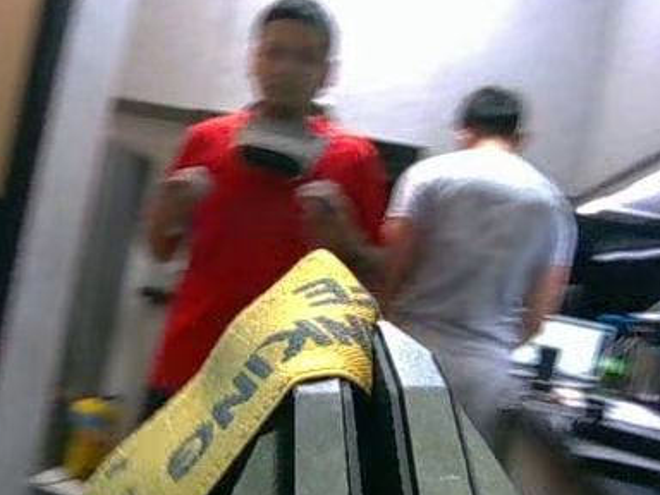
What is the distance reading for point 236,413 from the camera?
9.0 cm

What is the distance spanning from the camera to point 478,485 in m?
0.074

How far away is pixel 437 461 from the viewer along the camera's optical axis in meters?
0.075

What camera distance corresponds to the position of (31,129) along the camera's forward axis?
1099 mm

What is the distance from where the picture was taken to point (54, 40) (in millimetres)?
1118

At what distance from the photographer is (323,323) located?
0.314 feet

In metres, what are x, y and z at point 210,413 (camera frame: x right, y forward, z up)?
(-0.016, 0.093, -0.023)

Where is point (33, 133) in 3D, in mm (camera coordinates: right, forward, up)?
(-488, 1109, 187)

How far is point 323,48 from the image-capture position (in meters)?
1.346

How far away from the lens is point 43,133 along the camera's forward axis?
3.724ft

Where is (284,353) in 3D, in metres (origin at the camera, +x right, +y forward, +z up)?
(-0.006, 0.092, -0.014)

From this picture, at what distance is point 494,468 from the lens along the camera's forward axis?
78 mm
